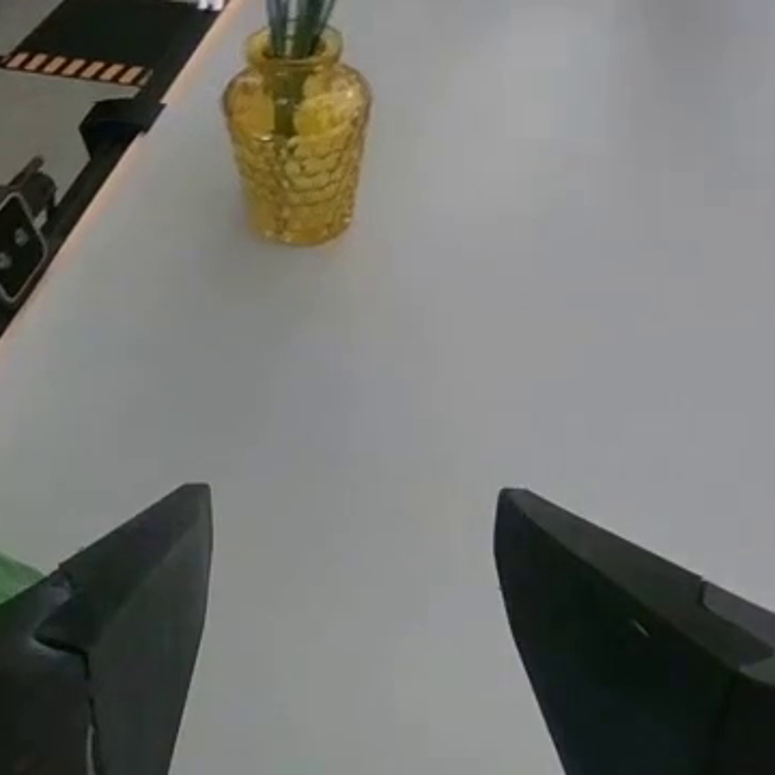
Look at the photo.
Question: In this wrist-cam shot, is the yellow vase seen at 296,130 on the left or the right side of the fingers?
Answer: left

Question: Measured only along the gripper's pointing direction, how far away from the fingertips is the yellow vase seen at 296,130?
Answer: 10.3 in

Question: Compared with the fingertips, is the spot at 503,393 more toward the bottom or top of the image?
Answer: top

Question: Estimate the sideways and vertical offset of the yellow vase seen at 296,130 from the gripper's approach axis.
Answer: 0.4 in left / 2.2 in up

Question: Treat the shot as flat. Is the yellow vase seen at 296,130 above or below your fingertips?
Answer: above

